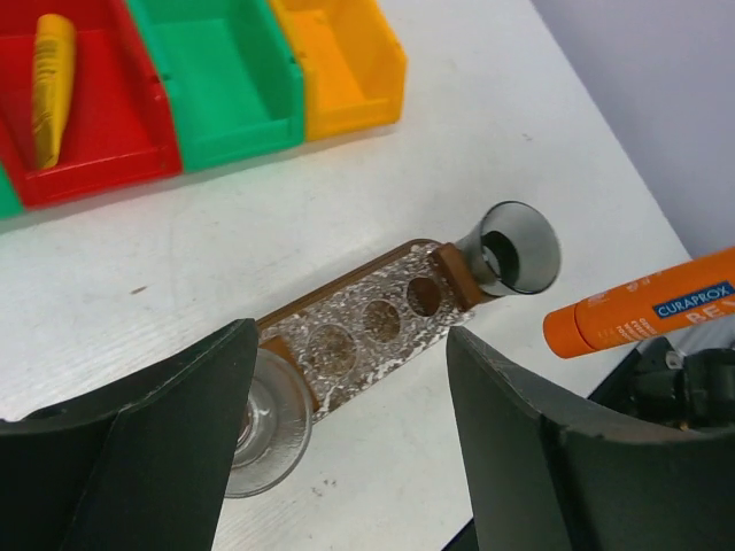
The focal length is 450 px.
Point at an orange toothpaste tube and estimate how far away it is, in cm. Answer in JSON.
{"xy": [655, 305], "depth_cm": 21.2}
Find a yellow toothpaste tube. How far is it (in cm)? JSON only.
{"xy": [52, 86], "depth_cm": 35.7}
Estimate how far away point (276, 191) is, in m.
0.452
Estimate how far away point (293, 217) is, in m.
0.452
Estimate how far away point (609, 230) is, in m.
0.642
